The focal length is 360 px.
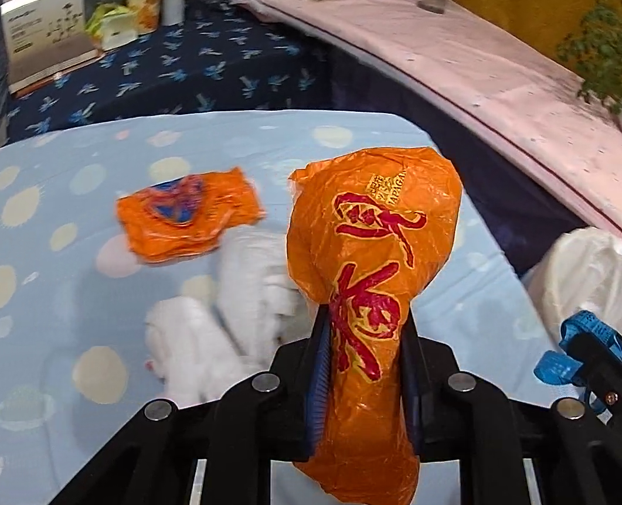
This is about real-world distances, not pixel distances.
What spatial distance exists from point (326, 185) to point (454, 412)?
9.4 centimetres

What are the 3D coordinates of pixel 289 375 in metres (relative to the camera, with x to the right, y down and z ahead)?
(-0.006, 0.031, 0.088)

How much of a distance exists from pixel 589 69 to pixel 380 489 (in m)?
0.801

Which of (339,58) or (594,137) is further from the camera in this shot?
(339,58)

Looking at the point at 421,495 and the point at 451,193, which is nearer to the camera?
the point at 451,193

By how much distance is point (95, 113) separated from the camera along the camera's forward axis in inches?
19.17

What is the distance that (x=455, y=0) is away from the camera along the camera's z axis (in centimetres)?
97.0

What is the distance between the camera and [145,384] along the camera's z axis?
23.0 centimetres

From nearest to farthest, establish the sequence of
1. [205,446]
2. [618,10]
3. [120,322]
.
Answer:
[205,446], [120,322], [618,10]

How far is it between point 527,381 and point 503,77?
0.608m

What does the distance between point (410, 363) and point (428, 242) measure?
0.047 meters

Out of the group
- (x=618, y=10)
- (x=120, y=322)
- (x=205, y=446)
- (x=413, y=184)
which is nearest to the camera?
(x=205, y=446)

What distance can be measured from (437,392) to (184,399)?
0.587ft

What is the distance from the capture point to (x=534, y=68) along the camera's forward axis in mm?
683

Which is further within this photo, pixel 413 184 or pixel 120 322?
pixel 120 322

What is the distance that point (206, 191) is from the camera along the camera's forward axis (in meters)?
0.318

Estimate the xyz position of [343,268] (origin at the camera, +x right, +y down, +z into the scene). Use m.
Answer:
(0.010, 0.005, 0.112)

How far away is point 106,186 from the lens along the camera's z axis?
1.115 ft

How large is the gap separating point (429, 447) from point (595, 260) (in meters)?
0.457

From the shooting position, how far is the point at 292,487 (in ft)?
0.650

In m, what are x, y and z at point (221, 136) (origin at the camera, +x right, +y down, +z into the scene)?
(-0.109, -0.135, 0.406)

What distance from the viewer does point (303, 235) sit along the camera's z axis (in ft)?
0.436

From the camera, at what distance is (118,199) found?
30.0 cm
